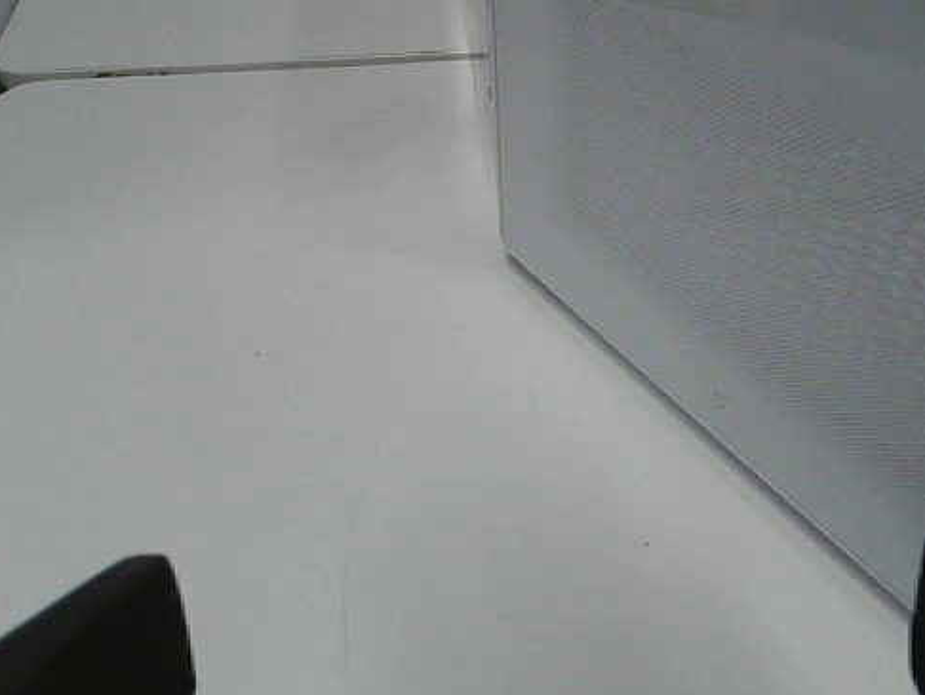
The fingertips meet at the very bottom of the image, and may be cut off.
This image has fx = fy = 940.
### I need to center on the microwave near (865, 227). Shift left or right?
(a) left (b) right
(b)

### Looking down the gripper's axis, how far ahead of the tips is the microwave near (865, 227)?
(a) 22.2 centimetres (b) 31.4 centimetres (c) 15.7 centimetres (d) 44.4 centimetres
(a)

